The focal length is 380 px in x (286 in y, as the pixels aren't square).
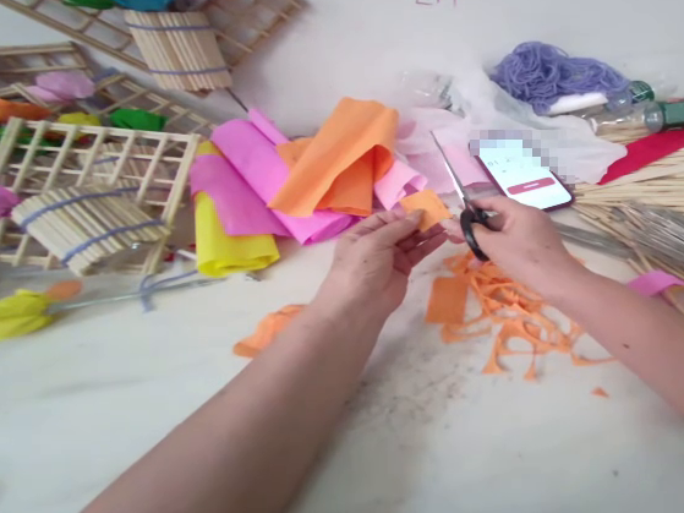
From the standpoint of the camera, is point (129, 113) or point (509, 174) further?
point (129, 113)

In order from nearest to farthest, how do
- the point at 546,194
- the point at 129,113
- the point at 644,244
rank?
the point at 644,244 → the point at 546,194 → the point at 129,113

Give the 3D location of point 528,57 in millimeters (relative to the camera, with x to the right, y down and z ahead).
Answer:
(239, -362, 429)

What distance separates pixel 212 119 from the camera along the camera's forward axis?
611 mm

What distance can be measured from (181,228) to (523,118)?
458 millimetres

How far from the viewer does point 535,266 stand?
0.776ft

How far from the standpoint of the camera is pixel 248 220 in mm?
456

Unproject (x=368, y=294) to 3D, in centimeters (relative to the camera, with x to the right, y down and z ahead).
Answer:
(2.0, 3.4, 28.8)

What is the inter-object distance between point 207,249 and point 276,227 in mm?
67

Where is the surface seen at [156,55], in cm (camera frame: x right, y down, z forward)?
(-21.0, -30.7, 48.9)

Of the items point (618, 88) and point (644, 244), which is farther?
point (618, 88)

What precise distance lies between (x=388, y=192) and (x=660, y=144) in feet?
1.277

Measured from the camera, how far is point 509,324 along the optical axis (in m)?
0.317

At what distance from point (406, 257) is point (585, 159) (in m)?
0.276

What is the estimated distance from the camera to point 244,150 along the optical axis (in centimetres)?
52.5

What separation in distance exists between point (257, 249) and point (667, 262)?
39.6 centimetres

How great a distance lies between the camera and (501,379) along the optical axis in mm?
292

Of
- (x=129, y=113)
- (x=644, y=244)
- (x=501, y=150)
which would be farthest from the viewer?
(x=129, y=113)

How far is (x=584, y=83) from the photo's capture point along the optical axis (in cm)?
42.7

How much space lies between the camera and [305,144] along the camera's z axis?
48.7 cm

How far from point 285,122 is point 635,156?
52.6 centimetres

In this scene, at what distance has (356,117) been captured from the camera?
1.609ft

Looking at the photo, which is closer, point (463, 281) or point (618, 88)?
point (463, 281)
